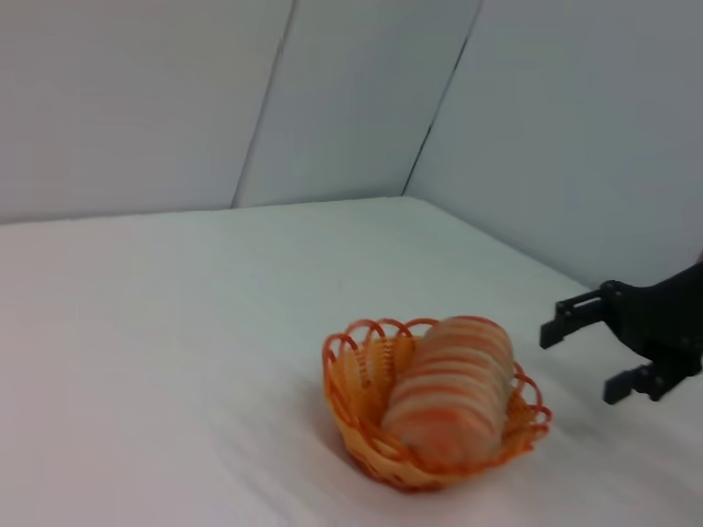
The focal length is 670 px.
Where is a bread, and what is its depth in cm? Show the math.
Pixel: (447, 403)
Edge pixels: (400, 378), (508, 400)
Size in pixels = √((508 - 400)² + (400 - 378)²) = 110 px
Real size ≈ 6.2 cm
Distance from the camera = focal length × real size / size in pixels = 670 × 6.2 / 110 = 37.8 cm
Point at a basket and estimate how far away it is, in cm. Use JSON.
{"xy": [363, 368], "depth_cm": 41.0}
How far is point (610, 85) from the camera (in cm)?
81.8
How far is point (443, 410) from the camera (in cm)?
35.5
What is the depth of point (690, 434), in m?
0.578
